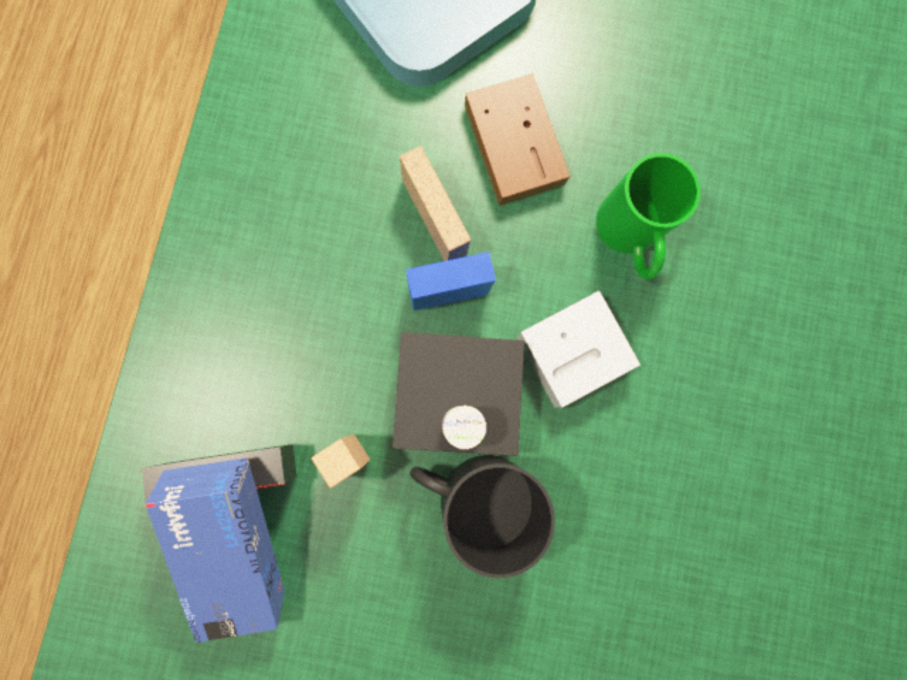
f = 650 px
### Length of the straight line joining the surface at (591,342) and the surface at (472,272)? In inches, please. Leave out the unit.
5.3

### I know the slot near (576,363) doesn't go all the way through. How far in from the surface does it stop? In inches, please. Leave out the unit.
0.4

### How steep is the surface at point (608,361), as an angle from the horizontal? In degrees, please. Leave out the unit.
1

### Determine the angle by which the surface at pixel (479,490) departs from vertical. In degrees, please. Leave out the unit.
90

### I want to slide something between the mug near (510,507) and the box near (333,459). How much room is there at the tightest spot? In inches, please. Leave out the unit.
1.6

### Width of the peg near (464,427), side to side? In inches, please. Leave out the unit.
1.3

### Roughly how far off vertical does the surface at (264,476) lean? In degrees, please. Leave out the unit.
90

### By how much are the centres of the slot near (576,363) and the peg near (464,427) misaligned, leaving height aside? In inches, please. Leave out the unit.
4.9

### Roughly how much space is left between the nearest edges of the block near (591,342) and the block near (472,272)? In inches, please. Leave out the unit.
2.0

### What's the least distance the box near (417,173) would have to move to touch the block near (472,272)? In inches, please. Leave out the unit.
0.4

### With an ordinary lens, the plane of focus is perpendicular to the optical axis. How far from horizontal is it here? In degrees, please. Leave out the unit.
7

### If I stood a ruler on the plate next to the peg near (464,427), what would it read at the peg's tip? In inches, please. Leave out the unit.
2.1

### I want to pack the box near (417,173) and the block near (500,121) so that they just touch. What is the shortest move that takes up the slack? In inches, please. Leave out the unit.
2.1

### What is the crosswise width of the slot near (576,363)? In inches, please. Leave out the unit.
0.5

